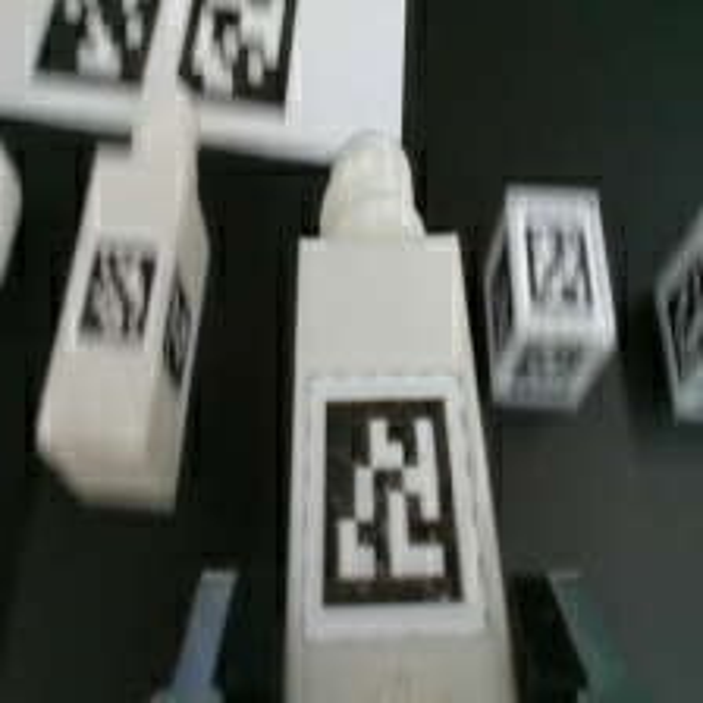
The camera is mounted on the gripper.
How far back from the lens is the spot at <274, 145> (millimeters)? 207 mm
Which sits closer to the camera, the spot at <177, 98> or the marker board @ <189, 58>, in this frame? the spot at <177, 98>
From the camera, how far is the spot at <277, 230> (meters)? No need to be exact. 0.20 m
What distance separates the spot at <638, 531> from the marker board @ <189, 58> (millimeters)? 205 mm
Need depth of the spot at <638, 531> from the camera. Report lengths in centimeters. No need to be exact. 17 cm
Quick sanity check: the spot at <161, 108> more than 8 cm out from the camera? yes
